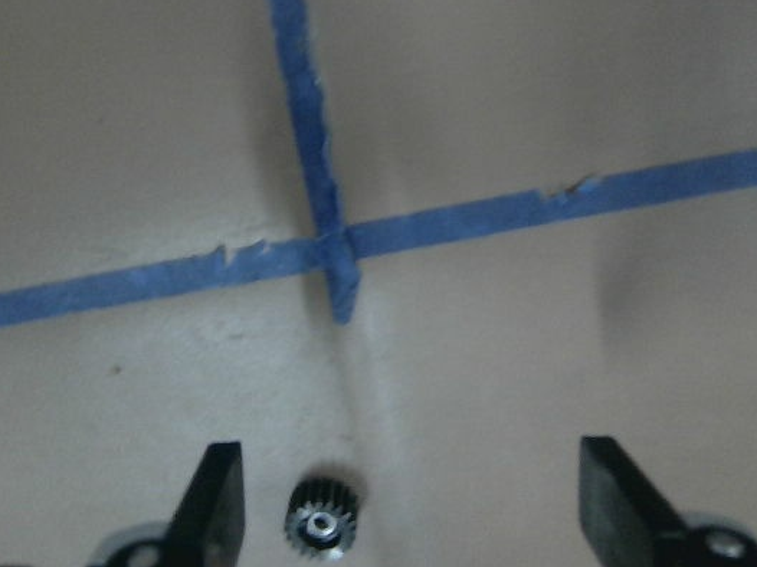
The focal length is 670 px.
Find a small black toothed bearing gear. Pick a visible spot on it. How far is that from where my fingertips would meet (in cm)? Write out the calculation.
Where the fingertips would meet: at (407, 465), depth ≈ 16.0 cm
Small black toothed bearing gear: at (321, 515), depth ≈ 19.9 cm
Ahead = object depth - fingertip depth = 19.9 - 16.0 = 3.9 cm
Right of the fingertips ≈ -2.3 cm
Down from the fingertips ≈ 2.9 cm
Distance = √(ahead² + right² + down²) = √(3.9² + (-2.3)² + 2.9²) = 5.4 cm
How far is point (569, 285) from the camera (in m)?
0.182
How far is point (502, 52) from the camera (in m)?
0.164
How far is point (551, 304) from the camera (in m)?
0.184
